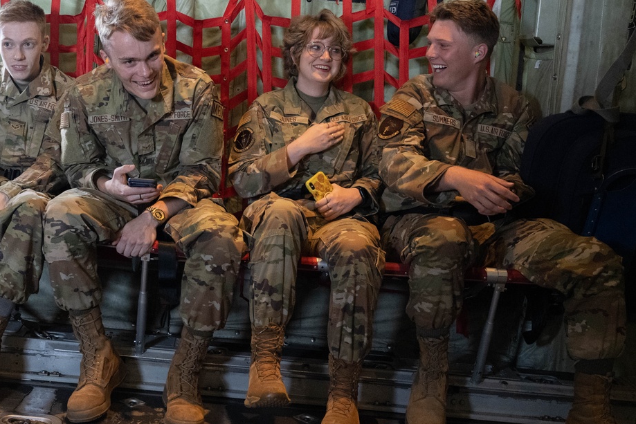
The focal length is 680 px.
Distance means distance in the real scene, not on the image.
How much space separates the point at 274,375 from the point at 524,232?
1.17 meters

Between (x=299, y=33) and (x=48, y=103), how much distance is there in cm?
127

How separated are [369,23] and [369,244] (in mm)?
1526

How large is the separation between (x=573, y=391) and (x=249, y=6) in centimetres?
233

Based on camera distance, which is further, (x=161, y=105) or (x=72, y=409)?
(x=161, y=105)

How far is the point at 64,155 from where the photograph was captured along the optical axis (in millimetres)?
2913

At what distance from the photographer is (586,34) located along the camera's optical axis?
3046 mm

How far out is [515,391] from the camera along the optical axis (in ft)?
9.04

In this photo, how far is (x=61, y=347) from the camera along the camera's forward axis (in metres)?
2.77

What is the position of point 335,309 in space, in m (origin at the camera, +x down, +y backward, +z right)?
(0.35, -2.46, 0.06)

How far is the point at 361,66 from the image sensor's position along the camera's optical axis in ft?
11.8

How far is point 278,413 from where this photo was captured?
105 inches

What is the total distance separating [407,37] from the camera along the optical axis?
345 centimetres

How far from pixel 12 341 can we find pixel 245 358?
38.2 inches

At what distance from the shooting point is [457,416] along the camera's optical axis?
9.06 ft

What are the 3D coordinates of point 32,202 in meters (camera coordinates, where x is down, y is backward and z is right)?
(-0.04, -2.61, -1.11)

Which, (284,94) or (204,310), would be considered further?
(284,94)

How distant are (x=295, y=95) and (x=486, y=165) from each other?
36.7 inches

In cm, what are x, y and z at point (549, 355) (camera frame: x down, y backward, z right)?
(67, -317, 108)

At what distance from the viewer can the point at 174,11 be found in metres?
3.45

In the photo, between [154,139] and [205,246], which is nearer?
[205,246]
